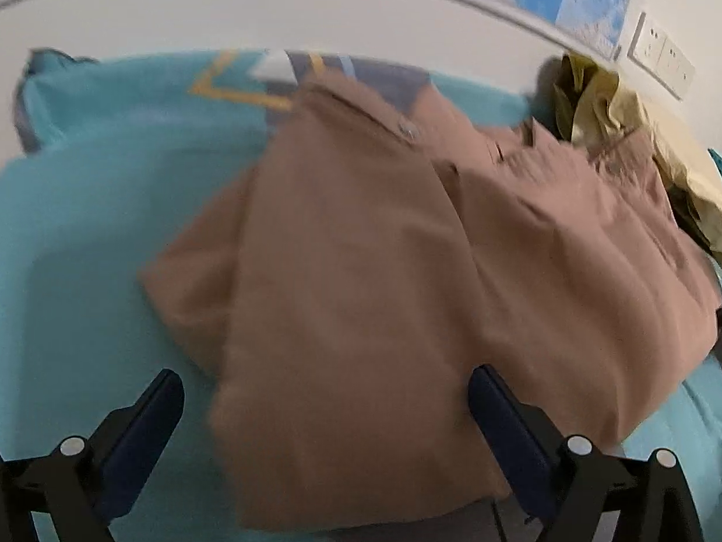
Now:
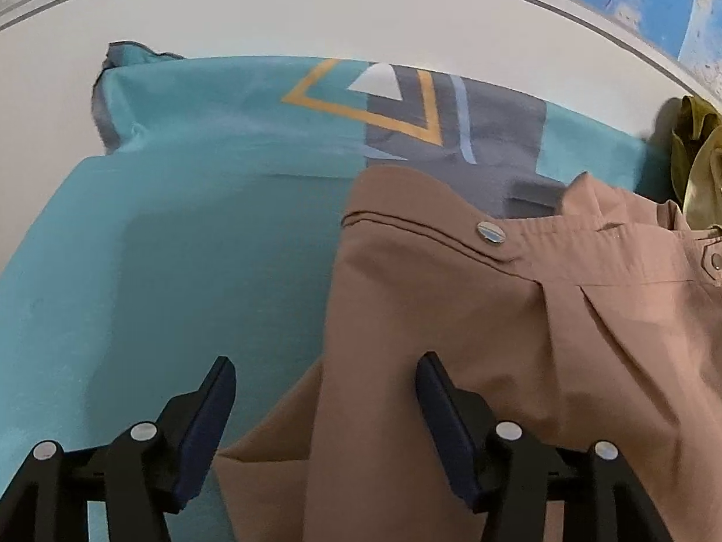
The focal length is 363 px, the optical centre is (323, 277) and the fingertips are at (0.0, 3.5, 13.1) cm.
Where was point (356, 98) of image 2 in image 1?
[255, 85]
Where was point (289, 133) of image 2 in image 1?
[197, 121]
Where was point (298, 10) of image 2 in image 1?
[202, 10]
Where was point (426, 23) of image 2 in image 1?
[316, 12]
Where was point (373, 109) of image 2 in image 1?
[272, 93]
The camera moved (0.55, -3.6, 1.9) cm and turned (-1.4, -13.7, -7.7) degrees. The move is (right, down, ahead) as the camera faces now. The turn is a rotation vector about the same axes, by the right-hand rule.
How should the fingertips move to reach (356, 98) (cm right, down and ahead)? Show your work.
Match in image 1: (255, 85)
Lens distortion: too large to triangulate
Depth by eye ≈ 26.7 cm
Right of the camera ≈ 2.7 cm
Down from the camera ≈ -14.4 cm
Offset = (right, down, depth) − fingertips = (2.7, -14.4, 26.7) − (0.0, 3.5, 13.1) = (2.7, -17.9, 13.6) cm
Between the fingers? no
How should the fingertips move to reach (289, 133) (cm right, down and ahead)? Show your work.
Match in image 1: (197, 121)
Lens distortion: too large to triangulate
Depth by eye ≈ 28.0 cm
Right of the camera ≈ -2.7 cm
Down from the camera ≈ -11.8 cm
Offset = (right, down, depth) − fingertips = (-2.7, -11.8, 28.0) − (0.0, 3.5, 13.1) = (-2.7, -15.3, 14.9) cm
Between the fingers? no
